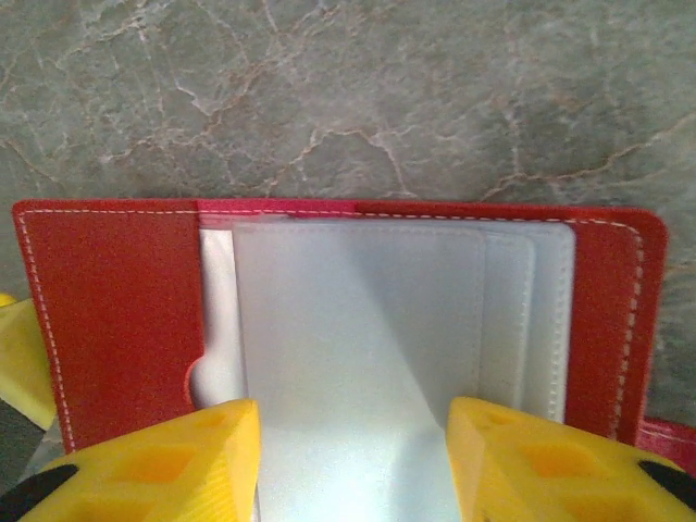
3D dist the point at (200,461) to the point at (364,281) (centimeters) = 5
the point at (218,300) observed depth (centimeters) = 11
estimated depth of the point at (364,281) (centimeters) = 9
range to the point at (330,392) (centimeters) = 10
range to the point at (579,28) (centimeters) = 7
